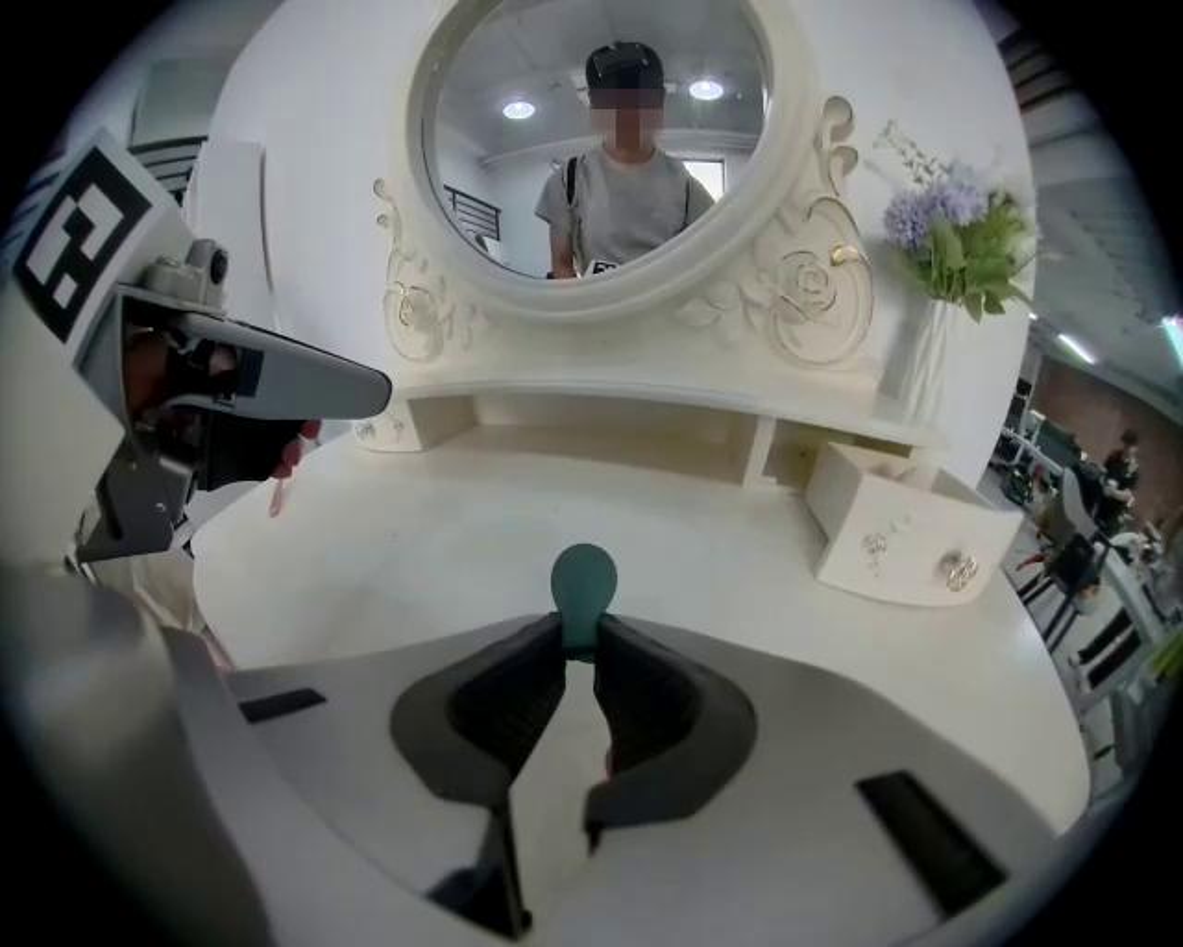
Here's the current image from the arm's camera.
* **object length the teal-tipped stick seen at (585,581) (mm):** 48
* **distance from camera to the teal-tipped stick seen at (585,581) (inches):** 4.4
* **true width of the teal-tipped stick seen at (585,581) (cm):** 2.2
